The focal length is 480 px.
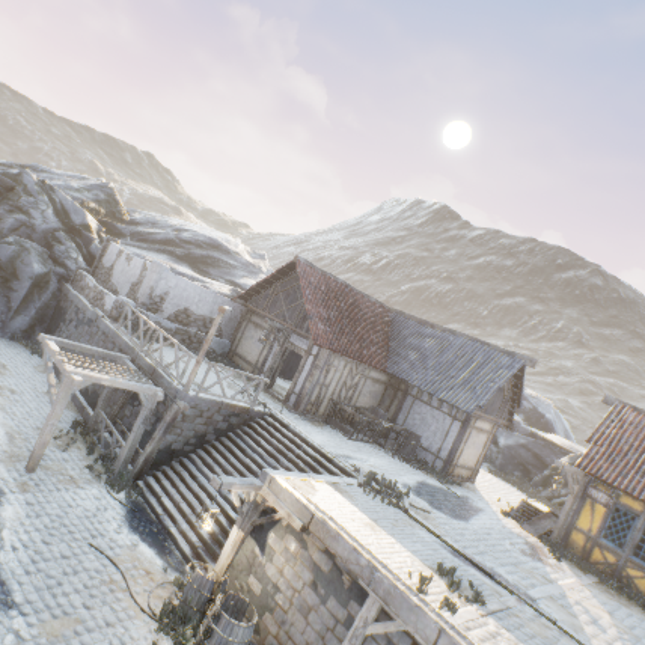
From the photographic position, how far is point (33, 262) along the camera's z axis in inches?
908

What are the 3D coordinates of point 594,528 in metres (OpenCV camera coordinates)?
(9.05, 6.92, 18.20)

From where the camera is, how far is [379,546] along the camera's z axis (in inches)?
437

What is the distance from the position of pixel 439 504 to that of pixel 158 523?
906 cm

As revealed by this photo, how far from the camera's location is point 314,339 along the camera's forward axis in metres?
19.3

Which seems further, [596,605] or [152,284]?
[152,284]

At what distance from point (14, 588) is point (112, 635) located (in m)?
2.11

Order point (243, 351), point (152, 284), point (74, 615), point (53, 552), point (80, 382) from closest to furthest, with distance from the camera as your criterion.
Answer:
point (74, 615) < point (53, 552) < point (80, 382) < point (152, 284) < point (243, 351)

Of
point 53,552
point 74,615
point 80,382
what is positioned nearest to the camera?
point 74,615

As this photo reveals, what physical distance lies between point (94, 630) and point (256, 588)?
3.51 meters

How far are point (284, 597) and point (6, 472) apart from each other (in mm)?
7957

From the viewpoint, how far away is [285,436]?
17010mm

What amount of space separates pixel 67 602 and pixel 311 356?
41.2ft

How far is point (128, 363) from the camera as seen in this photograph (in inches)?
640

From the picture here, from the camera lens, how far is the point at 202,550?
12888mm

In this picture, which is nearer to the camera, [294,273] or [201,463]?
[201,463]

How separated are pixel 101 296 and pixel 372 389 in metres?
13.4

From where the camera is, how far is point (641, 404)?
7932cm

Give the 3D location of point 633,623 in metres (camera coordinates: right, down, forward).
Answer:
(8.17, 8.00, 14.66)

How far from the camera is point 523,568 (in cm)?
1456

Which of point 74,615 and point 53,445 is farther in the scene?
point 53,445

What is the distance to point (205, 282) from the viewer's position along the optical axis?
28500 mm

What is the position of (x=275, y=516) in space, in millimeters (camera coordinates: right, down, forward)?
(-1186, 4494, 11518)
